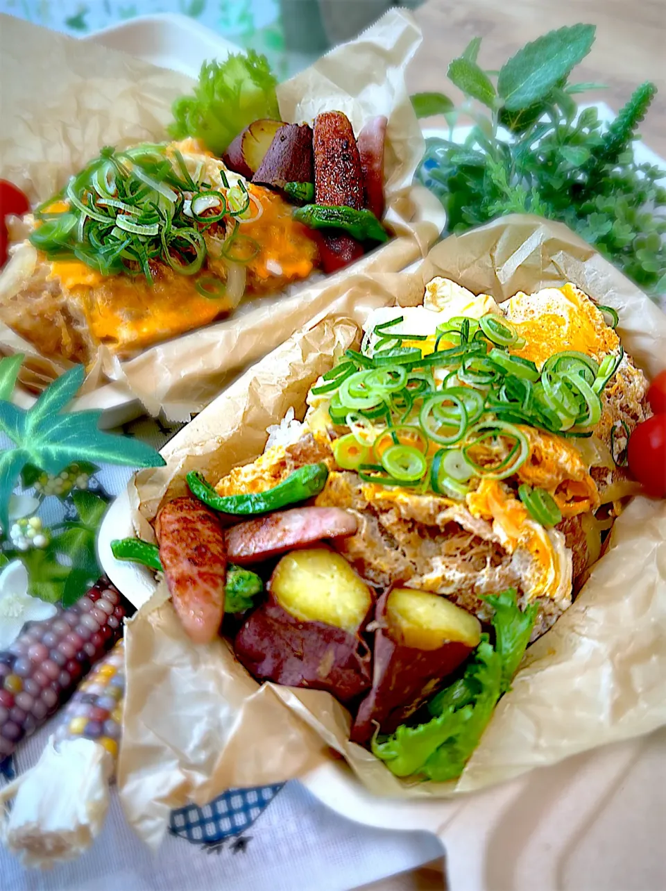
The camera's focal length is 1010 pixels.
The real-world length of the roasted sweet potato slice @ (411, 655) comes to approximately 6.2 centimeters.
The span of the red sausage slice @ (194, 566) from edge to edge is 2.5 centimeters.
